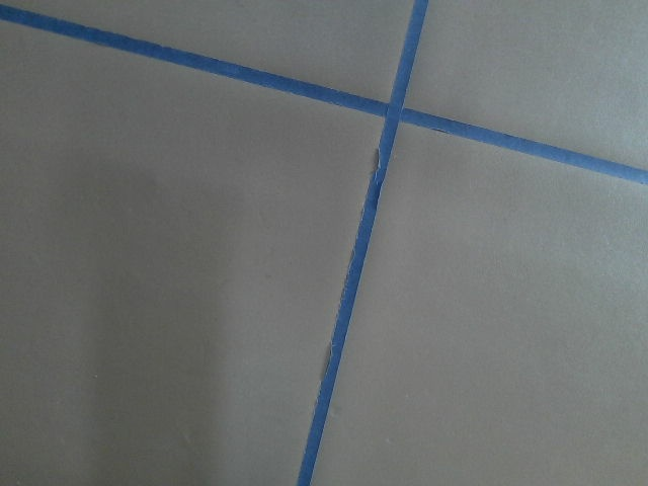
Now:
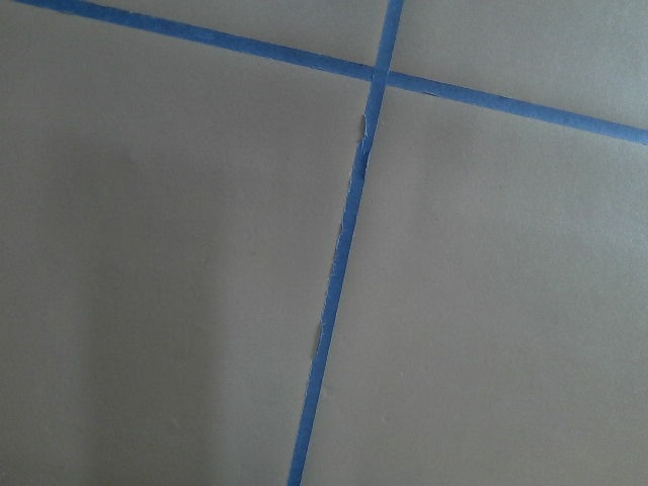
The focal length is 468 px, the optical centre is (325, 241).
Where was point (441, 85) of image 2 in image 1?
[451, 123]
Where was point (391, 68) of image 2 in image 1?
[404, 105]
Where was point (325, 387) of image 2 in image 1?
[333, 407]
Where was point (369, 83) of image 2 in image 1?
[383, 119]
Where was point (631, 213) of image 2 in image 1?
[628, 247]
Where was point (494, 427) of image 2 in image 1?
[494, 450]
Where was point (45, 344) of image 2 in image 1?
[64, 358]
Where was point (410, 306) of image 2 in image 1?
[416, 330]
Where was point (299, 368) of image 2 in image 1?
[308, 387]
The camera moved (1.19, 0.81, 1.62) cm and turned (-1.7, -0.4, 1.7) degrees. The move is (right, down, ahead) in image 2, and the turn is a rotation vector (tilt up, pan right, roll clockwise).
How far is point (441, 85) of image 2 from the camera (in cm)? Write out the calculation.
Same point in image 1: (451, 123)
Lens distortion: small
Corrected for the turn = (451, 123) rotated by (1.7, 0.4, -1.7) degrees = (452, 104)
Parallax in y = 104 - 85 = 19 px
Pixels from centre = 104 - 241 = -137 px
Depth = (focal length * move down - pixels from centre * move ahead) / parallax = (468 * 0.81 - (-137) * 1.62) / 19 = (379.08 - (-221.94)) / 19 = 601.02 / 19 = 31.6 cm
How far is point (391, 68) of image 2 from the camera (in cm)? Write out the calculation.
Same point in image 1: (404, 105)
Lens distortion: small
Corrected for the turn = (404, 105) rotated by (1.7, 0.4, -1.7) degrees = (404, 87)
Parallax in y = 87 - 68 = 19 px
Pixels from centre = 87 - 241 = -154 px
Depth = (focal length * move down - pixels from centre * move ahead) / parallax = (468 * 0.81 - (-154) * 1.62) / 19 = (379.08 - (-249.48)) / 19 = 628.56 / 19 = 33.1 cm
